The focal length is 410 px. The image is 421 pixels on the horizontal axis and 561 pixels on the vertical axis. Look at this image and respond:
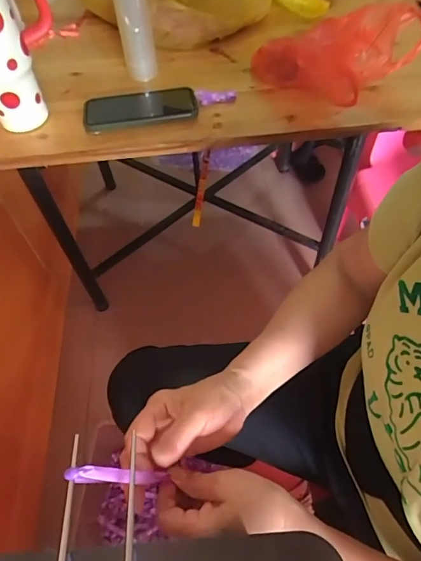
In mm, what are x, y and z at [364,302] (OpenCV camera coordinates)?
(170, 24, 458)

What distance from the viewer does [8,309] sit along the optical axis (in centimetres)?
96.9

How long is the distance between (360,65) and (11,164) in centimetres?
52.8

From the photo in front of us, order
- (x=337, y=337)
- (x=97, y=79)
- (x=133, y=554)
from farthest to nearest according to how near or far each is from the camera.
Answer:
(x=97, y=79) > (x=337, y=337) > (x=133, y=554)

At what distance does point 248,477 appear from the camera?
0.376 m

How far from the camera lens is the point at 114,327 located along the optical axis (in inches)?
51.45

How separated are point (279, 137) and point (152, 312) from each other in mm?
910

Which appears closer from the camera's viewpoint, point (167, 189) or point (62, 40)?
point (62, 40)

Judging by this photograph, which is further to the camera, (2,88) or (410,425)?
(2,88)

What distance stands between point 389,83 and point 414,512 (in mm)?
576

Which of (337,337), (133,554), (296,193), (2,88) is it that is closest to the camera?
(133,554)

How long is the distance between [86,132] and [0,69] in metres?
0.126

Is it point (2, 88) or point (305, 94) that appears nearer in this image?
point (2, 88)

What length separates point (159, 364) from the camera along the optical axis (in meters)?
0.655

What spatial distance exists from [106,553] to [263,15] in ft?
2.702

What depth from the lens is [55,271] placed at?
46.89 inches

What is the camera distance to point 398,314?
0.341 metres

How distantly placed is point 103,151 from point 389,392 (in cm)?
47.1

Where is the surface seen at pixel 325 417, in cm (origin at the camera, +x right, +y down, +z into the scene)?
(14.8, 17.6, 53.4)

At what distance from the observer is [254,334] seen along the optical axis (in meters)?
1.472

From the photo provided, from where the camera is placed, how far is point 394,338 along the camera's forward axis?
1.131 ft

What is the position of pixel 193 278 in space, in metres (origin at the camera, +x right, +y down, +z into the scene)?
(-0.062, -0.006, 1.456)

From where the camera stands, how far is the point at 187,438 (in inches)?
13.99
